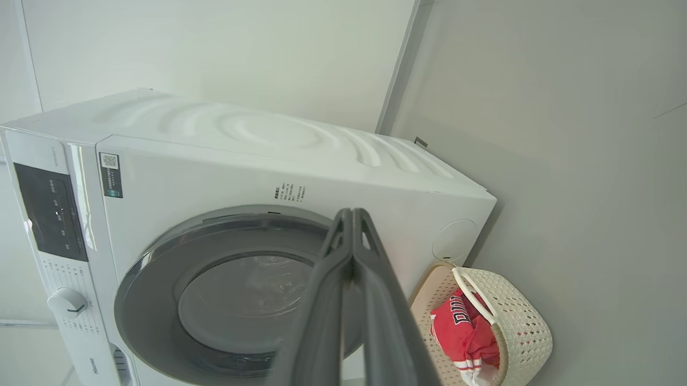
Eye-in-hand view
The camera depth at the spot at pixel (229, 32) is 67 centimetres.
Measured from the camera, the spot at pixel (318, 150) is 38 centimetres away.
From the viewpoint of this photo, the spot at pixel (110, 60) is 64 centimetres away.
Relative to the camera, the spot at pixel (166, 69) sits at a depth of 67 centimetres.
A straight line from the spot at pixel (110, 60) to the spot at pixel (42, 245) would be 56 centimetres long.
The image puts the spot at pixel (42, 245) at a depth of 31 centimetres.
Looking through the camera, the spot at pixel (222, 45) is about 68 centimetres away.
